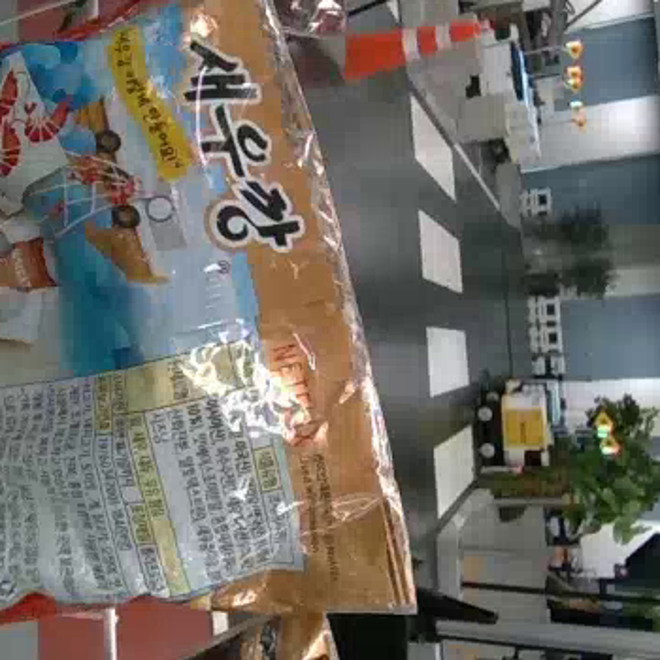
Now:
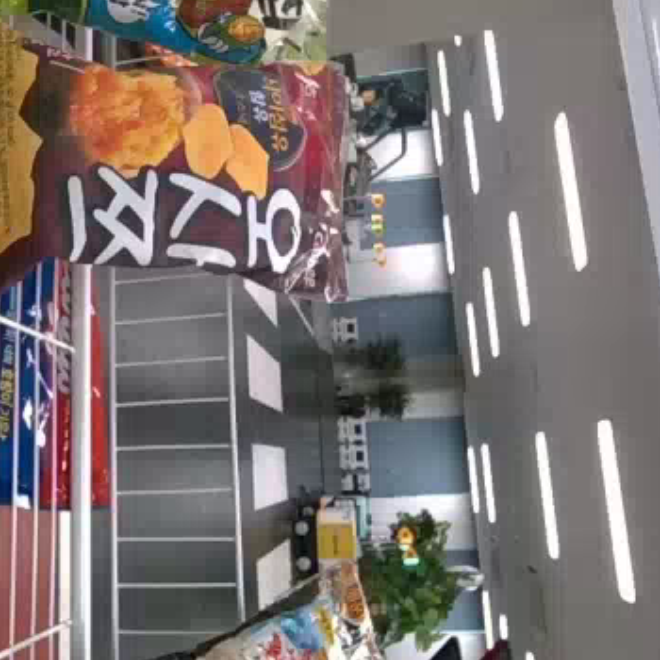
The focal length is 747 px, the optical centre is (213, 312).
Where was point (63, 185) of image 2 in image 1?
out of view
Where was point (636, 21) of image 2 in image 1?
out of view
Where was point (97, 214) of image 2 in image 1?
out of view
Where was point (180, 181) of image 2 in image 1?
out of view
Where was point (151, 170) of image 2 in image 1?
out of view
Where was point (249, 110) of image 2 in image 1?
out of view
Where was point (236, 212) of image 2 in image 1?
out of view
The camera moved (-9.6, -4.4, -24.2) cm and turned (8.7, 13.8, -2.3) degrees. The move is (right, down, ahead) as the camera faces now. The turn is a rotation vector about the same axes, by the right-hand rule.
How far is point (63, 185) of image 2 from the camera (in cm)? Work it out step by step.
Match in image 1: out of view, so can't triangulate
Depth by eye ≈ 35.8 cm
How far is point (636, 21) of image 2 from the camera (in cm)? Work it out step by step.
Match in image 1: out of view, so can't triangulate
Depth by eye ≈ 40.2 cm
